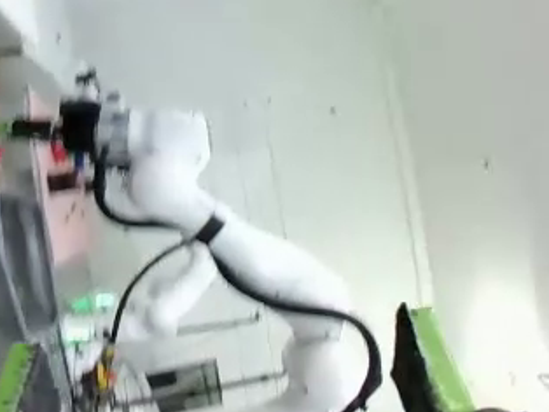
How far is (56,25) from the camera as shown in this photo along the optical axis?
2.381 meters

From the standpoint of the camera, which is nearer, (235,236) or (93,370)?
(235,236)

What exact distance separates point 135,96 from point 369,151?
1337mm

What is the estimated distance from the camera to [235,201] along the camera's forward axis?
3435 millimetres

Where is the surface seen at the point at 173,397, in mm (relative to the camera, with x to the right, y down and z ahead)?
(-434, 861, 2732)

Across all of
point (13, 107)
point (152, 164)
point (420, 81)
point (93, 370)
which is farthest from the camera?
point (420, 81)

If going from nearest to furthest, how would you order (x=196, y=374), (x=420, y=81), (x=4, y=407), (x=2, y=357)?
1. (x=4, y=407)
2. (x=2, y=357)
3. (x=196, y=374)
4. (x=420, y=81)

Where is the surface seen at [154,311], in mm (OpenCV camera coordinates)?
(-395, 357, 2080)

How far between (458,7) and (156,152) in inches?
85.77

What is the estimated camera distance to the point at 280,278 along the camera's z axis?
969 millimetres

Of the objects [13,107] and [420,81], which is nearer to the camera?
[13,107]

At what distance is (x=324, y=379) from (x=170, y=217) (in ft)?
1.178

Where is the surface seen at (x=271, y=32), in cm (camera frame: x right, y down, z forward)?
(-0.3, -96.6, 344.7)

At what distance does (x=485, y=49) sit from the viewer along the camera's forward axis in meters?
2.578

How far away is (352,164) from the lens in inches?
139.01

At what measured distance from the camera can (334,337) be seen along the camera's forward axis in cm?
99.3

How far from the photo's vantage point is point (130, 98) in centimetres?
334.9

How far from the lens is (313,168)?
3.497m

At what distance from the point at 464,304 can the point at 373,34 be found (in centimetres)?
158.9

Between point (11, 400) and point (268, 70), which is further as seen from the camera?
point (268, 70)

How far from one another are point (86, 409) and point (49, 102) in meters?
1.151

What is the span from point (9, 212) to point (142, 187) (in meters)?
0.268

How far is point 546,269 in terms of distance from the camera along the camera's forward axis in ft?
8.013
